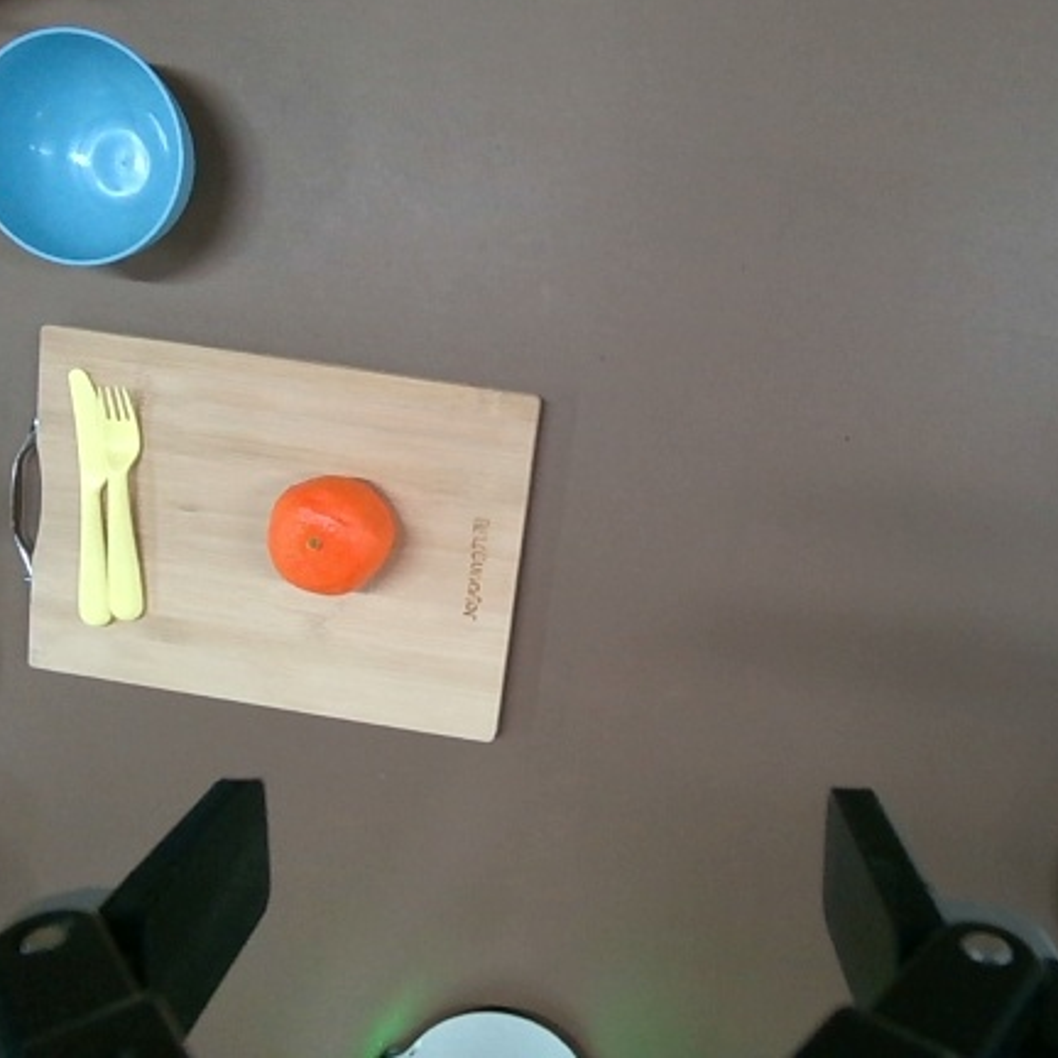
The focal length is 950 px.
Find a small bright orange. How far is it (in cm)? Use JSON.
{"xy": [331, 525], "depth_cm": 57.4}
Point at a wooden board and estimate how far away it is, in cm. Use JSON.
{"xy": [407, 652], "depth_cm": 64.4}
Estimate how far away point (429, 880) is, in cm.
68.2
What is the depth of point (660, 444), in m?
0.62
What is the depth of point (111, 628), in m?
0.65
